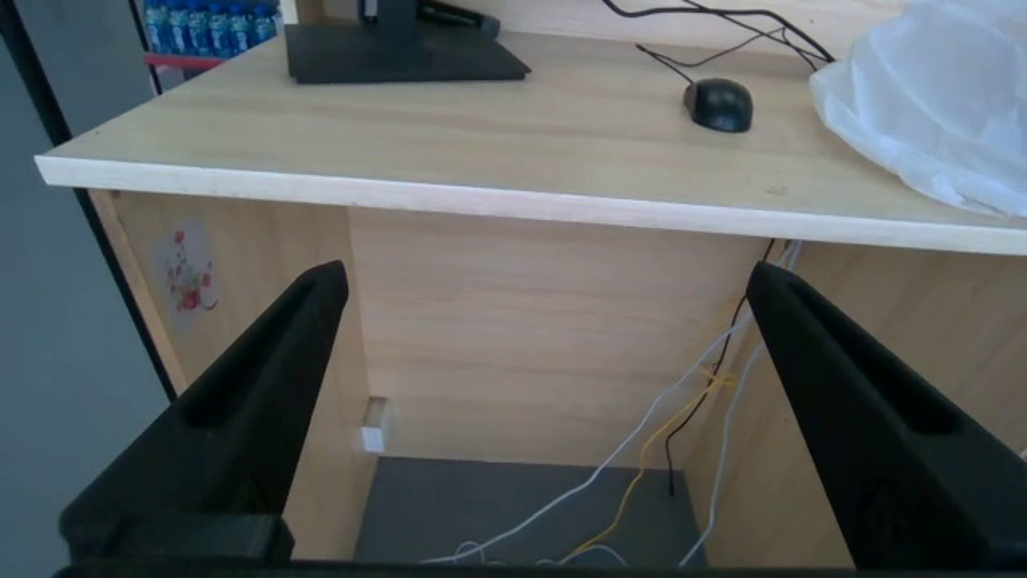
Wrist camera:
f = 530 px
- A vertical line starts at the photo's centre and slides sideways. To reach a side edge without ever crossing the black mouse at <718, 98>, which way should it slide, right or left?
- left
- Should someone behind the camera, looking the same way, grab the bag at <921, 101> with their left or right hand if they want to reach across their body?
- left
